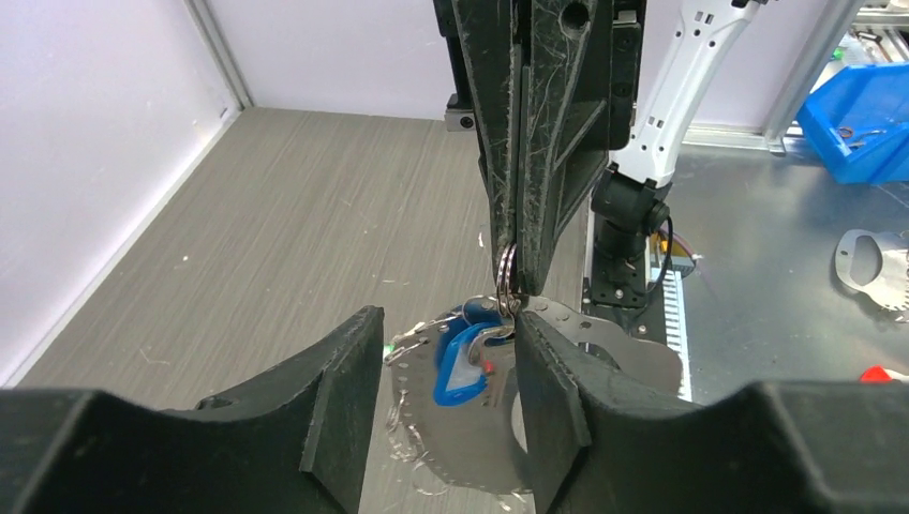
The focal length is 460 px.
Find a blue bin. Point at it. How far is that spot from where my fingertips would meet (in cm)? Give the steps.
Where the fingertips would meet: at (446, 315), depth ≈ 14.9 cm
Blue bin: at (853, 112), depth ≈ 74.9 cm
Forward = object depth − fingertip depth = 74.9 − 14.9 = 60.0 cm
Right of the fingertips ≈ 65.6 cm
Down from the fingertips ≈ -25.9 cm
Straight-line distance = √(forward² + right² + down²) = √(60.0² + 65.6² + (-25.9)²) = 92.6 cm
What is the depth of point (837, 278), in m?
0.603
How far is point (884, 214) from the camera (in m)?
0.663
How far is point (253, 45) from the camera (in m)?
0.877
